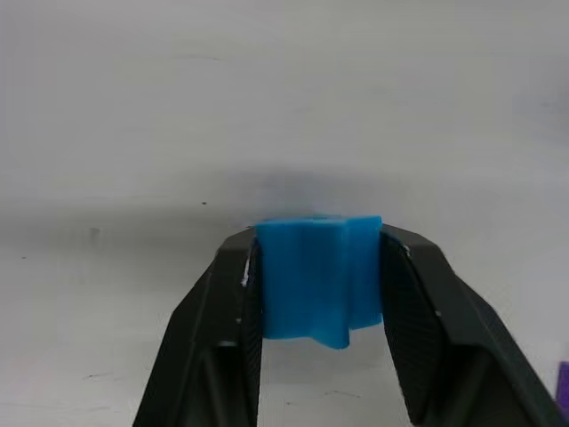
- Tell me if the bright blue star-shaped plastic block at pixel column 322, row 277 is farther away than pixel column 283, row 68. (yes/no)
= no
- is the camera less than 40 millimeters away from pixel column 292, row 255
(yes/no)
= no
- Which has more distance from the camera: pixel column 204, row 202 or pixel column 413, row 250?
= pixel column 204, row 202
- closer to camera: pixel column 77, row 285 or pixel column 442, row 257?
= pixel column 442, row 257
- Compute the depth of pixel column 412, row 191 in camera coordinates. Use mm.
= 110
